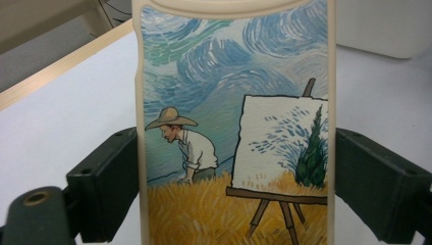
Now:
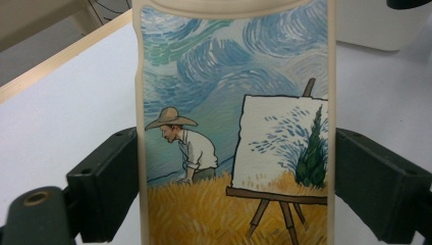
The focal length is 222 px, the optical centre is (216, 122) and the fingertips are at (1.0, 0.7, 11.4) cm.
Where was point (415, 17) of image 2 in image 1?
[427, 25]
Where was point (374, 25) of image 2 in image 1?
[385, 31]
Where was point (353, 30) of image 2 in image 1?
[363, 36]
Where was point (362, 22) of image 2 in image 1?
[372, 29]
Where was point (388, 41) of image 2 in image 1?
[400, 48]
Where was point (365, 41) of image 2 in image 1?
[375, 47]
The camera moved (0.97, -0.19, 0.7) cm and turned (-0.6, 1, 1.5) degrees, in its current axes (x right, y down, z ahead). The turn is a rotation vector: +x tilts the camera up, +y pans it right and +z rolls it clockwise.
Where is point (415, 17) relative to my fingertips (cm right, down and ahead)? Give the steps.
Same point in image 1: (427, 25)
Lens distortion: small
Corrected for the turn = (427, 25) rotated by (0.6, -1, -1.5) degrees = (418, 18)
Shift in x = 418 - 415 = 3 px, too small to triangulate
Depth ≈ 19.6 cm
Right of the camera = (x - centre x) * depth / focal length = (415 - 216) * 19.6 / 222 = 17.6 cm
Down from the camera = (y - centre y) * depth / focal length = (17 - 122) * 19.6 / 222 = -9.3 cm
From the fingertips = (right, down, depth) - fingertips = (17.6, -9.3, 19.6) - (1.0, 0.7, 11.4) = (16.6, -10.0, 8.2) cm
Between the fingers? no
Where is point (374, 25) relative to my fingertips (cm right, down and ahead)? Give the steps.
Same point in image 1: (385, 31)
Lens distortion: small
Corrected for the turn = (385, 31) rotated by (0.6, -1, -1.5) degrees = (377, 25)
Shift in x = 377 - 374 = 3 px, too small to triangulate
Depth ≈ 21.6 cm
Right of the camera ≈ 15.6 cm
Down from the camera ≈ -9.6 cm
From the fingertips = (right, down, depth) - fingertips = (15.6, -9.6, 21.6) - (1.0, 0.7, 11.4) = (14.6, -10.3, 10.2) cm
Between the fingers? no
